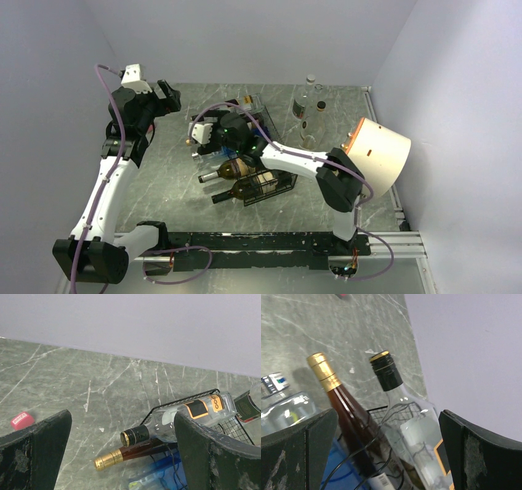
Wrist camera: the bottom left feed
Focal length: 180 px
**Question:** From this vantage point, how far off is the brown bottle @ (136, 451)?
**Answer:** 0.41 m

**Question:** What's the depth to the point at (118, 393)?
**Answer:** 0.54 m

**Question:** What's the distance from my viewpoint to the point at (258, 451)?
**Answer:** 0.07 m

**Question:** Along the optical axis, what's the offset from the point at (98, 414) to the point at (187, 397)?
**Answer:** 0.09 m

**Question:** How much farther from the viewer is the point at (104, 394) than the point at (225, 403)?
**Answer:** 0.13 m

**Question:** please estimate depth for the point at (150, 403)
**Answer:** 0.55 m

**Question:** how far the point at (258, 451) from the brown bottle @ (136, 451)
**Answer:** 0.36 m

